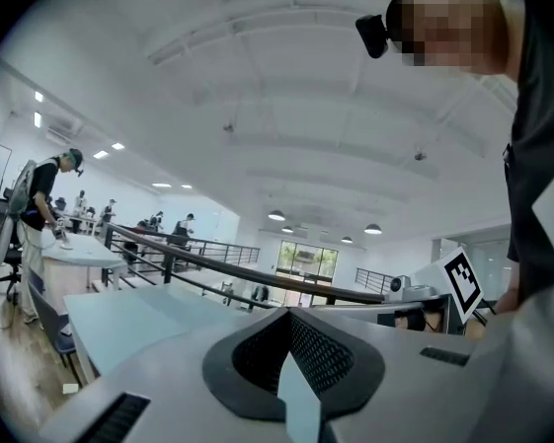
[INFO] the spot at pixel [256, 151] depth (feet): 13.5
[INFO] the spot at pixel [370, 146] z distance from camera (feet): 9.4
[INFO] more distant: the spot at pixel [311, 174] or the spot at pixel [392, 175]: spot at pixel [311, 174]
